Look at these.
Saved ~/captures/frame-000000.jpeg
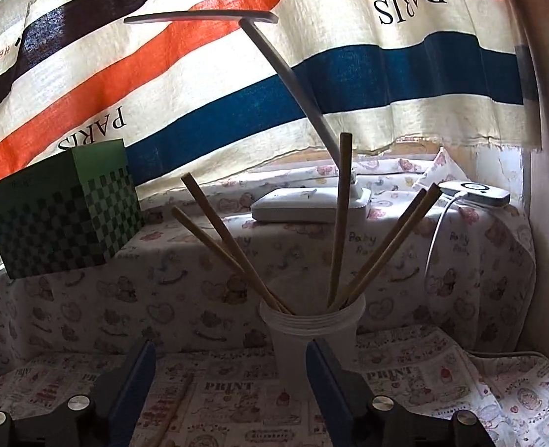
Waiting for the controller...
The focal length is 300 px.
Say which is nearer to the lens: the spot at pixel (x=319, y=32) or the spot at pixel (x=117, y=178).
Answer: spot at pixel (x=319, y=32)
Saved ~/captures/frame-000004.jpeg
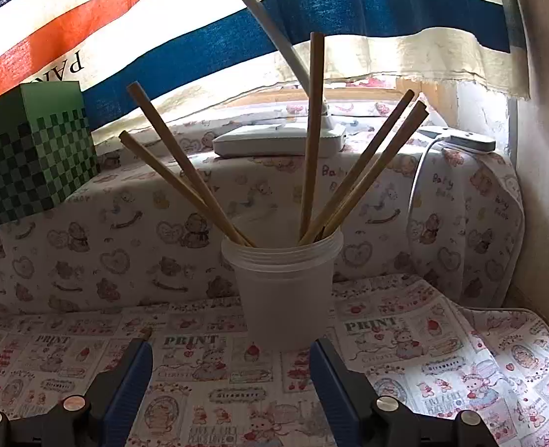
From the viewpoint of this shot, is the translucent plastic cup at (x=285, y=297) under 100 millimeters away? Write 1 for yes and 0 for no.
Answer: 0
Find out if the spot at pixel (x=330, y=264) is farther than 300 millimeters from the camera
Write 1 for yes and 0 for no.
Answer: 0
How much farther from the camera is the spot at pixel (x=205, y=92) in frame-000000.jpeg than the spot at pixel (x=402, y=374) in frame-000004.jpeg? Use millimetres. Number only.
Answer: 161
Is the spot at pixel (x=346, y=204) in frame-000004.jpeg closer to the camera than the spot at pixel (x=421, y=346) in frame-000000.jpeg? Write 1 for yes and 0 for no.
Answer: 1
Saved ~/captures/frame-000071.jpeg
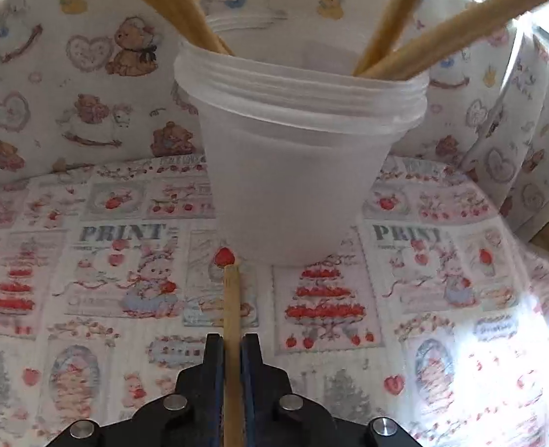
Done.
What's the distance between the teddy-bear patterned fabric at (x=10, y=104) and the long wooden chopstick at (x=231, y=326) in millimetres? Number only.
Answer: 195
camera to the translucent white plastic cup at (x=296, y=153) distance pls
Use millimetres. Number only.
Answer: 92
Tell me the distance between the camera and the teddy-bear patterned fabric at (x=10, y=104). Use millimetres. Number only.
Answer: 129
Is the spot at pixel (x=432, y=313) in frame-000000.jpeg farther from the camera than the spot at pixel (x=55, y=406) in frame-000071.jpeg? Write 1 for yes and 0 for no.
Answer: 1
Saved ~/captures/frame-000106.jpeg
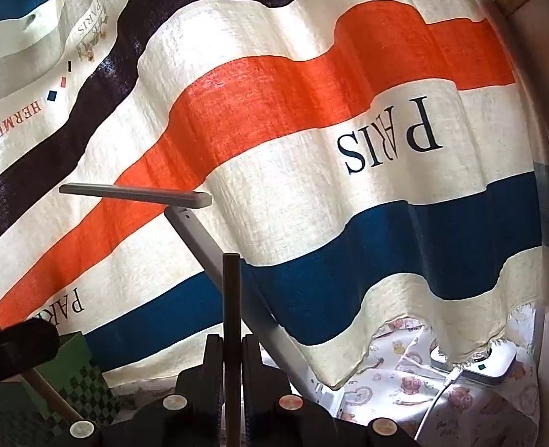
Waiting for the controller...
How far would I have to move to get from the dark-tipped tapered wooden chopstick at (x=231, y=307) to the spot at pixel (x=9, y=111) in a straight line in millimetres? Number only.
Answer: 393
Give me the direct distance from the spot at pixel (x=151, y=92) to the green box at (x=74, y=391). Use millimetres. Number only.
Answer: 341
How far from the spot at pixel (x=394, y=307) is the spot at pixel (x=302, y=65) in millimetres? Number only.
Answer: 233
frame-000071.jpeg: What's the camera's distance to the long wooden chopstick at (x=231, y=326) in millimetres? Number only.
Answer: 125
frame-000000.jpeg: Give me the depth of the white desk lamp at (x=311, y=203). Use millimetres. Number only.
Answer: 317
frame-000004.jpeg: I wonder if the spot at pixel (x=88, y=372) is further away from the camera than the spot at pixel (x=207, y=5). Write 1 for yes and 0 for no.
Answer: 0
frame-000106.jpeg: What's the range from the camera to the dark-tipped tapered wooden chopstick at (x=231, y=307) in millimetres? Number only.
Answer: 113
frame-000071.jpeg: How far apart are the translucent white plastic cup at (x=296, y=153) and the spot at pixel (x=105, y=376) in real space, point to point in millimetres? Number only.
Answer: 121
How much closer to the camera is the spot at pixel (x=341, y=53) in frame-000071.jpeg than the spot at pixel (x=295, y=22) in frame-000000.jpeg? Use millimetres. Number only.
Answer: 123
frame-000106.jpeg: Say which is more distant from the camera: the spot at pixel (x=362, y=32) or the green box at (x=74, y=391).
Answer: green box at (x=74, y=391)
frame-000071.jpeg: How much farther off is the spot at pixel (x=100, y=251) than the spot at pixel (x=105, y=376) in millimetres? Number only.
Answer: 42
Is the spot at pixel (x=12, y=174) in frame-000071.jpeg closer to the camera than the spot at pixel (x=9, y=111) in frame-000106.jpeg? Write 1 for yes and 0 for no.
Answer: 1
